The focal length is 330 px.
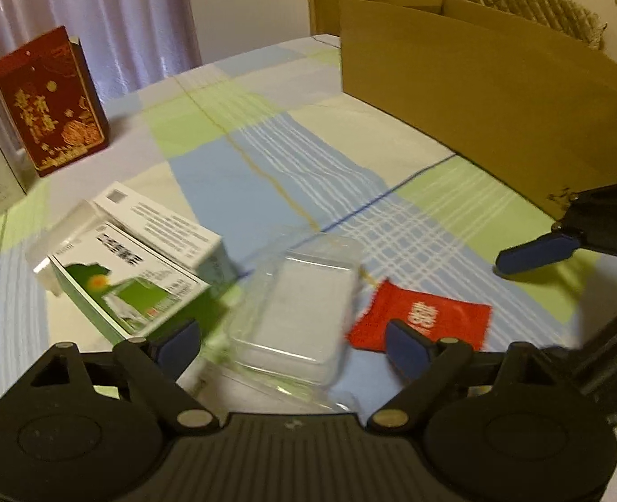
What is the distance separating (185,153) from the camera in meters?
0.316

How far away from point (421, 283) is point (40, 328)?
0.896 feet

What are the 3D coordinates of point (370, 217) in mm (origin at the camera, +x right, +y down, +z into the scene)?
(46, -24, 243)

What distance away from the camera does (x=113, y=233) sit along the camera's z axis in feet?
0.647

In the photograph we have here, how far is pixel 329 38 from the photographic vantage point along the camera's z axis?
0.580 m

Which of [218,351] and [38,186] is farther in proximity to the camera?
[38,186]

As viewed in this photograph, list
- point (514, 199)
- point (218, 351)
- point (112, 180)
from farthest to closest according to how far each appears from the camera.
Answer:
point (112, 180) > point (514, 199) > point (218, 351)

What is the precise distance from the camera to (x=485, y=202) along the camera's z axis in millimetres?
250

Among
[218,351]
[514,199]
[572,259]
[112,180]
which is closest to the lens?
[218,351]

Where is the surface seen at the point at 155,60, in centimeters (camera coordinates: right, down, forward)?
(-62.3, -78.1, 110.5)

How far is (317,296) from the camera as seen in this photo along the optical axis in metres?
0.201

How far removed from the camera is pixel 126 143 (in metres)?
0.344

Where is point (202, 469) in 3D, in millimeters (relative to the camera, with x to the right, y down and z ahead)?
(-17, 37, 46)

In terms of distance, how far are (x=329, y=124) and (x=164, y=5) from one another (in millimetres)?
1187

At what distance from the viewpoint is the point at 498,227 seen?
0.755 ft

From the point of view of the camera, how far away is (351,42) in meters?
0.329

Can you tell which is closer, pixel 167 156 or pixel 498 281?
pixel 498 281

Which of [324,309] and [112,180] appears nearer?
[324,309]

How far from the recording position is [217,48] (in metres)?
1.010

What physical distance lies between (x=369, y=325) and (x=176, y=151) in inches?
10.50

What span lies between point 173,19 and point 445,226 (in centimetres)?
136.2

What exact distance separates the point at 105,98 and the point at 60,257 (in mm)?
1293

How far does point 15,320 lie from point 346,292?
0.260 meters
